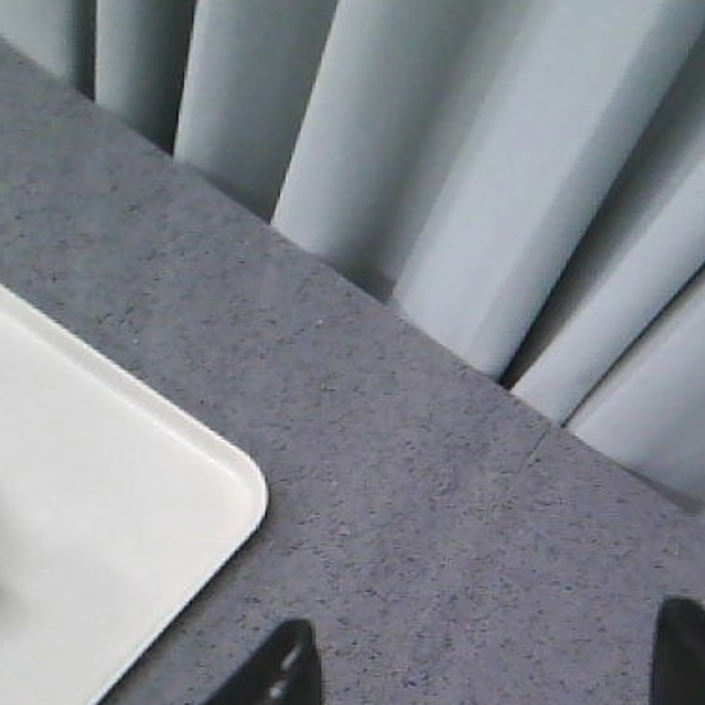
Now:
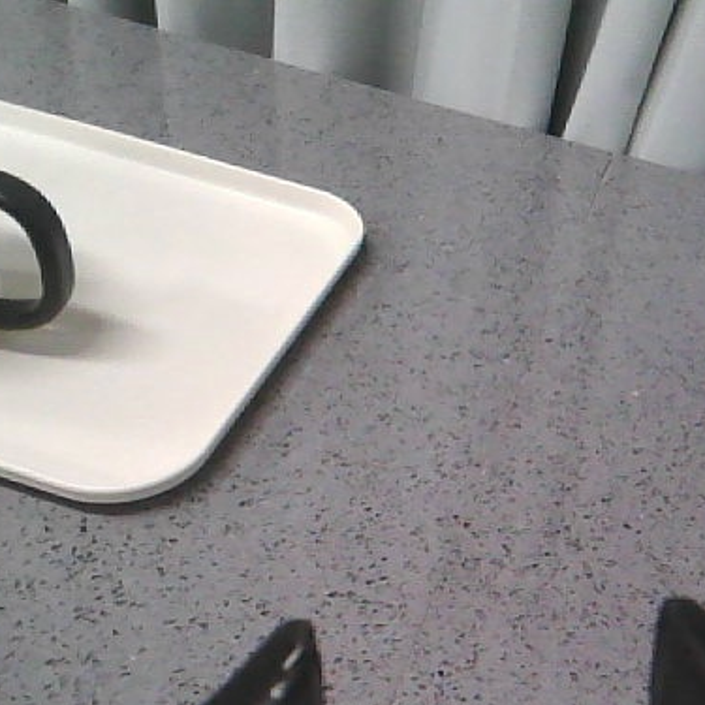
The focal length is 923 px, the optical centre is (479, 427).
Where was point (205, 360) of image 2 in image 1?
[63, 649]
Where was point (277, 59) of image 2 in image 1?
[274, 225]
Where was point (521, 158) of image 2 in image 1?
[461, 416]
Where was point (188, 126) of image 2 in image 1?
[153, 312]
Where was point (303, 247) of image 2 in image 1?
[206, 509]
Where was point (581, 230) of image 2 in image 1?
[481, 528]
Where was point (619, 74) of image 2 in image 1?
[575, 366]
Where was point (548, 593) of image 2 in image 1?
out of view
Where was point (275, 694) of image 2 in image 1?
on the gripper
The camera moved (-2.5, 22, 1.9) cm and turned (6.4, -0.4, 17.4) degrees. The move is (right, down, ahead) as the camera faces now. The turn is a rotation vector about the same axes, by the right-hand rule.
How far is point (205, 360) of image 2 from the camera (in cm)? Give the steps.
Match in image 1: (63, 649)
Lens distortion: small
Without the rotation = (63, 649) rotated by (-6.4, 0.4, -17.4) degrees = (158, 879)
Disparity in y = 879 − 360 = 519 px
Pixels from centre = 879 − 427 = 452 px
Depth = (focal length × move down − pixels from centre × move ahead) ÷ disparity = (923 × 22 − 452 × 1.9) ÷ 519 = (20306 − 858.8) ÷ 519 = 19447.2 ÷ 519 = 37.5 cm
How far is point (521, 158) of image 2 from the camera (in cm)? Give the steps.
Match in image 1: (461, 416)
Lens distortion: small
Without the rotation = (461, 416) rotated by (-6.4, 0.4, -17.4) degrees = (480, 523)
Disparity in y = 523 − 158 = 365 px
Pixels from centre = 523 − 427 = 96 px
Depth = (focal length × move down − pixels from centre × move ahead) ÷ disparity = (923 × 22 − 96 × 1.9) ÷ 365 = (20306 − 182.4) ÷ 365 = 20123.6 ÷ 365 = 55.1 cm
